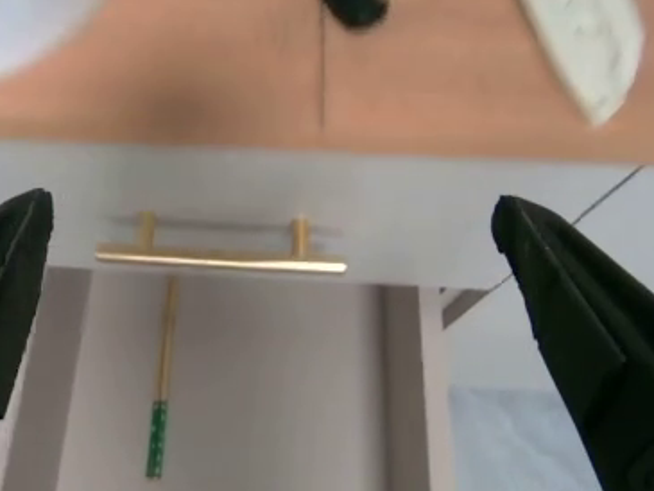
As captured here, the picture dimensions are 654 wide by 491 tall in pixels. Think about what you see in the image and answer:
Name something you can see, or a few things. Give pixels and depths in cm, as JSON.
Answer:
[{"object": "gold handle", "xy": [219, 258], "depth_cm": 36.3}]

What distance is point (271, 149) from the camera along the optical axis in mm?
244

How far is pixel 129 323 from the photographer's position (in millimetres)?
596

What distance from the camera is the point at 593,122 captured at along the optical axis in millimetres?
271

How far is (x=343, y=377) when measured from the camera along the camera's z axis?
604mm

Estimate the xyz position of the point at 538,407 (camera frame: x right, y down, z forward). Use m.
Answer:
(0.323, 0.252, 0.986)

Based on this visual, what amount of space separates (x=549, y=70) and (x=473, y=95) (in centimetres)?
3.7

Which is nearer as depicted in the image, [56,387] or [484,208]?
[484,208]

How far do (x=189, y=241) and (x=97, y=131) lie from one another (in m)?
0.134

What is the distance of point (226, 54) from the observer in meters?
0.260

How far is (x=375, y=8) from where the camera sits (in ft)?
0.848

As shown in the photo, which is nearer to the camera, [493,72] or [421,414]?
[493,72]

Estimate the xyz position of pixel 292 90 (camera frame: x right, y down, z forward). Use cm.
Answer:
(-1.6, -6.8, 25.6)

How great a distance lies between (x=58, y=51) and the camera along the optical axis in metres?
0.243

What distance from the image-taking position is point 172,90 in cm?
24.7

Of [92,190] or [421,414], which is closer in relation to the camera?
[92,190]

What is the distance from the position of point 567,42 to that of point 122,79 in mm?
196

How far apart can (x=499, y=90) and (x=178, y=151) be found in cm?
14.3
